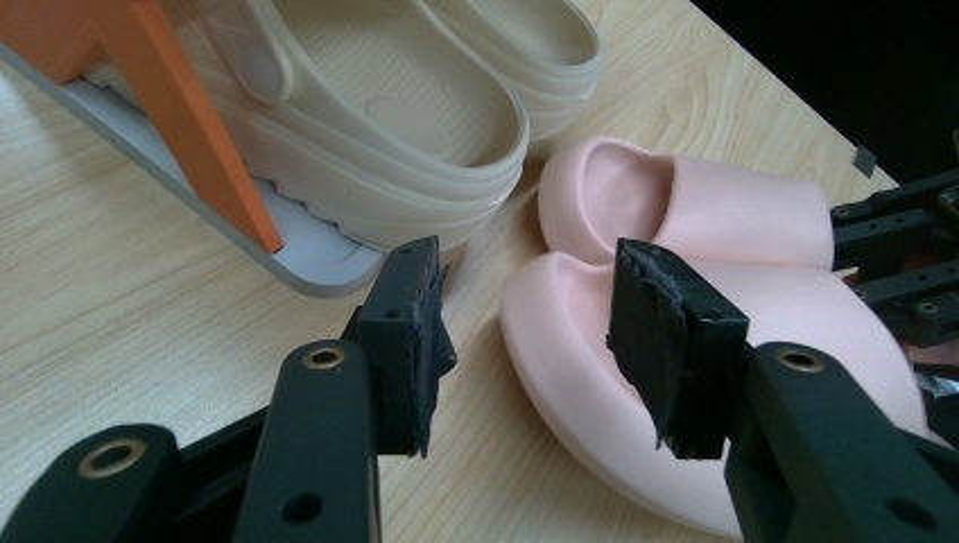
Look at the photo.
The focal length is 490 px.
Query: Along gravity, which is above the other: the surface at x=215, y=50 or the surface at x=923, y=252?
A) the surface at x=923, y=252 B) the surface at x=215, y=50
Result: A)
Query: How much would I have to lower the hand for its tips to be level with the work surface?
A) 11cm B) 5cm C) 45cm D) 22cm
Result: A)
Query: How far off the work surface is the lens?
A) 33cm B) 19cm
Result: B)
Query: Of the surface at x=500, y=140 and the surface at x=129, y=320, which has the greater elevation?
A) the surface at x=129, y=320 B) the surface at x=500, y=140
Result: B)
